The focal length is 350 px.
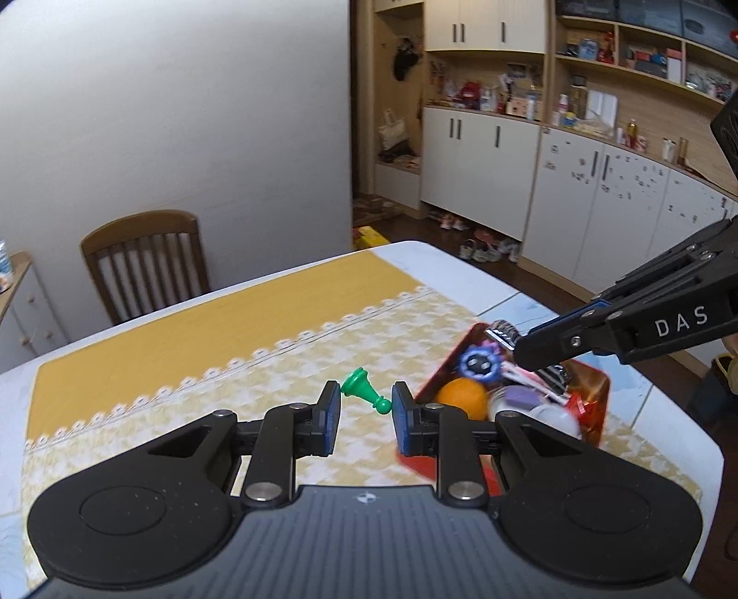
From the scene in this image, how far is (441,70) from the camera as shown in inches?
86.15

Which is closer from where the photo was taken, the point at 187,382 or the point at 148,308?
the point at 187,382

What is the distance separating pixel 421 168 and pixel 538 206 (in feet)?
3.503

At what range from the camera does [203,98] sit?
879mm

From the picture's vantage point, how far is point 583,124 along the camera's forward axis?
1.516m

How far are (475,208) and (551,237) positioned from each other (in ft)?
2.075

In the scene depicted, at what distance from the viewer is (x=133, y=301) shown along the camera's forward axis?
102.7cm

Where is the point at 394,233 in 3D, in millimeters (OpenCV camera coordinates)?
(220, -572, 2629)

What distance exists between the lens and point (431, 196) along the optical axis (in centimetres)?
263.9

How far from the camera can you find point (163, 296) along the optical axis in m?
1.037

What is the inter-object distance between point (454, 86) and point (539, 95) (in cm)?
80.9

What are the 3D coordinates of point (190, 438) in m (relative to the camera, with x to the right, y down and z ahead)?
(-0.047, 0.036, 0.080)

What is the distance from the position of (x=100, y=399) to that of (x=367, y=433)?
1.172 ft

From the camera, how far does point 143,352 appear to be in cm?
43.1

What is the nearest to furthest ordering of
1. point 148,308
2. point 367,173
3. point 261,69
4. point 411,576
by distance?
point 411,576
point 261,69
point 148,308
point 367,173

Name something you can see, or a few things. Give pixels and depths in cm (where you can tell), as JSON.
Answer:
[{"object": "small green game pawn", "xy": [366, 390]}, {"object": "red box", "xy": [595, 396], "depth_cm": 32.3}, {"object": "clipper", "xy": [504, 333]}]

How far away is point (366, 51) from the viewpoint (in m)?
2.421

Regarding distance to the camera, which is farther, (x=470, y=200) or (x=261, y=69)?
(x=470, y=200)
